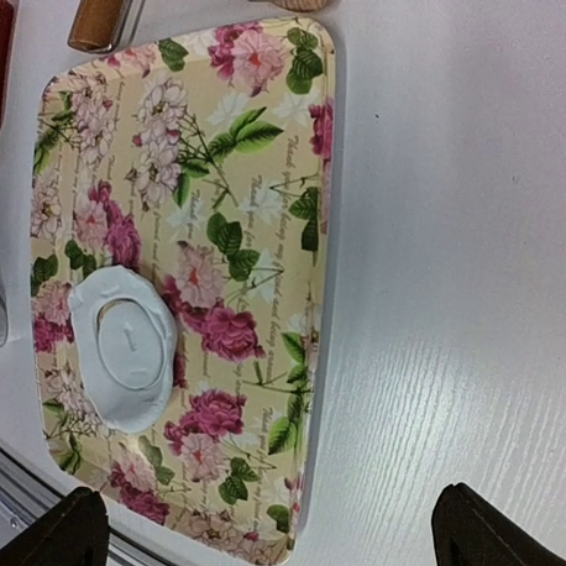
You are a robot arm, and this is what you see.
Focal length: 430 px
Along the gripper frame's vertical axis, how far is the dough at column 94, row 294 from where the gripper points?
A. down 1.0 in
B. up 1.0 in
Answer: A
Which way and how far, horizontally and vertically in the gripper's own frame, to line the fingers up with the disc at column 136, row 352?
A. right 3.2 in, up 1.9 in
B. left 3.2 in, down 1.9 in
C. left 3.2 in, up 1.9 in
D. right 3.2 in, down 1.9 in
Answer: B
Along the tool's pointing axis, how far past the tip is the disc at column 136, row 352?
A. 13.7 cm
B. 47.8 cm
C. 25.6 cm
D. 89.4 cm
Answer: A
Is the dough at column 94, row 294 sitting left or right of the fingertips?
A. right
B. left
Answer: B
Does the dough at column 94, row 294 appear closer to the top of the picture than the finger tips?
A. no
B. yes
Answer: B
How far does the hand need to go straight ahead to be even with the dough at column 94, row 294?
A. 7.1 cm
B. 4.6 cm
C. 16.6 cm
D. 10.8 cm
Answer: C
